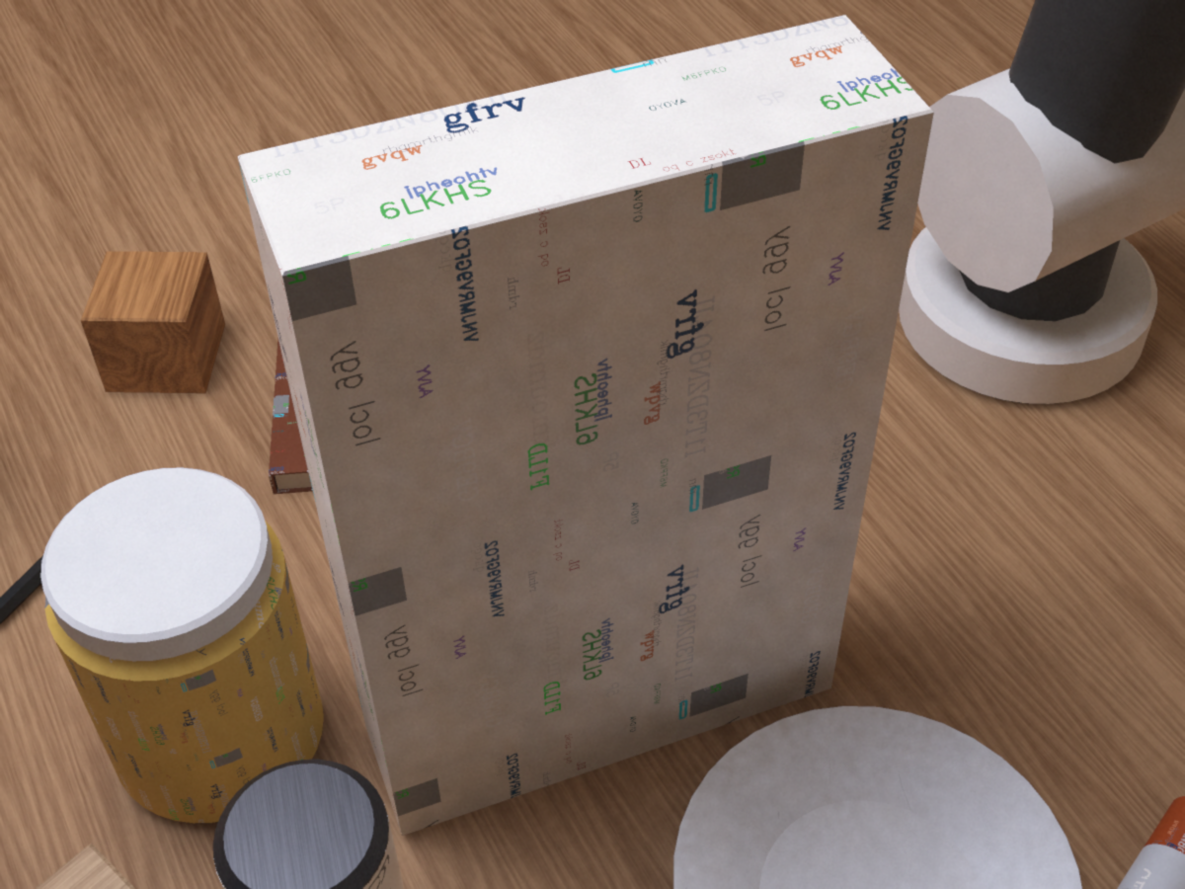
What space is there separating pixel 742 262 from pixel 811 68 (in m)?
0.060

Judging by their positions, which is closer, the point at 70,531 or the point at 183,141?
the point at 70,531

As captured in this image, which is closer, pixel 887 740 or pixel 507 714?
pixel 507 714

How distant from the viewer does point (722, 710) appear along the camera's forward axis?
633mm

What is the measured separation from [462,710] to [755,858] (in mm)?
131

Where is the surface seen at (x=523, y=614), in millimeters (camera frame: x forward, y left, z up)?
(536, 24, -59)

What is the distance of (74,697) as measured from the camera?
2.155 ft

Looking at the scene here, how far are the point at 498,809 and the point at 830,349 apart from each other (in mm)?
243

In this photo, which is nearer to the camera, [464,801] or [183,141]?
[464,801]

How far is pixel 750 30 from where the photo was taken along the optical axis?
0.995 m

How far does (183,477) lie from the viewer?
0.573 m

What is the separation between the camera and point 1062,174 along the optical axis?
67.0 centimetres

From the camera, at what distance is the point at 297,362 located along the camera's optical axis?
0.428 meters

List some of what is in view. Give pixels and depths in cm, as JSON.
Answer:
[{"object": "block", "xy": [154, 322], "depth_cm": 74.2}, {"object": "box", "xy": [593, 396], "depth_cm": 47.0}]

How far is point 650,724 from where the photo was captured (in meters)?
0.620

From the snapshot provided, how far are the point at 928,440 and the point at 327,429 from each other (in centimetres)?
39.3

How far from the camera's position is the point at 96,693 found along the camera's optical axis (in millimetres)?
553

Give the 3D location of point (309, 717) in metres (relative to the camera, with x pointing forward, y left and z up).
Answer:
(0.616, 0.113, -0.109)
